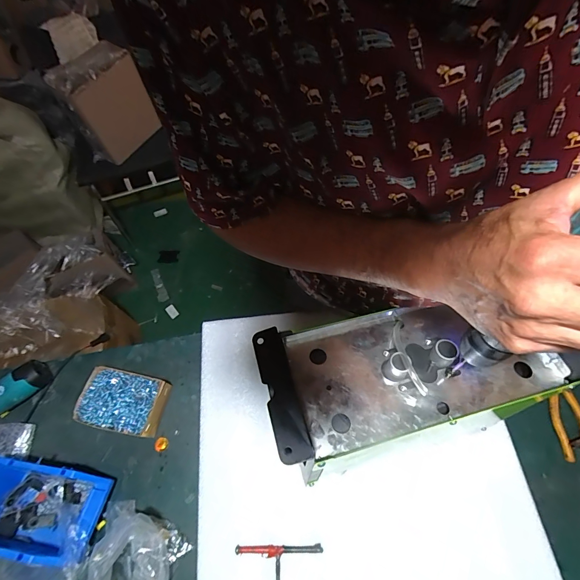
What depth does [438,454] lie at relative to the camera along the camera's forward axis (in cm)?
54.9

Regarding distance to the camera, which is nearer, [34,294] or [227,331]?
[227,331]

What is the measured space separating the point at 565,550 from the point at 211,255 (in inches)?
57.50

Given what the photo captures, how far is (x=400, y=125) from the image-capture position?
0.20m

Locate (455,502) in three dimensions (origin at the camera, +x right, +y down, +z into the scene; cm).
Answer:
(26.1, 33.5, 52.1)

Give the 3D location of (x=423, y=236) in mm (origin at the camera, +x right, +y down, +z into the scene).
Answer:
(104, -42, 259)

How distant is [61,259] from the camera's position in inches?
48.17

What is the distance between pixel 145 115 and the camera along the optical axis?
4.188 ft

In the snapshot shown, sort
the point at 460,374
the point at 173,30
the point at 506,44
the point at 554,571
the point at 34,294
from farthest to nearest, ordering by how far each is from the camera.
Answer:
the point at 34,294, the point at 554,571, the point at 460,374, the point at 173,30, the point at 506,44

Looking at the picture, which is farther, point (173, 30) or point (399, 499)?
point (399, 499)

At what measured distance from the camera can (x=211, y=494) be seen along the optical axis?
0.54m

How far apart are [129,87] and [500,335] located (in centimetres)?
141.2

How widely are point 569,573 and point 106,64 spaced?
5.402ft

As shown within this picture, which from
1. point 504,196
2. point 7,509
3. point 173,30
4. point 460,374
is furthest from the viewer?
point 7,509

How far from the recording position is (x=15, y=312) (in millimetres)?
1069

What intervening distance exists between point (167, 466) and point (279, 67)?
23.98 inches

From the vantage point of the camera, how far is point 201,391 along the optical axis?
0.61 m

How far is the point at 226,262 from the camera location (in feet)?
5.12

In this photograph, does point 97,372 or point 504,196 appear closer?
point 504,196

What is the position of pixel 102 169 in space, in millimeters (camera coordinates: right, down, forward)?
(-739, -474, 1300)

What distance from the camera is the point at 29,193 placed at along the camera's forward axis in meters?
1.29

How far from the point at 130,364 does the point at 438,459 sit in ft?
1.91

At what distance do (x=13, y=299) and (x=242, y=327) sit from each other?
899 mm
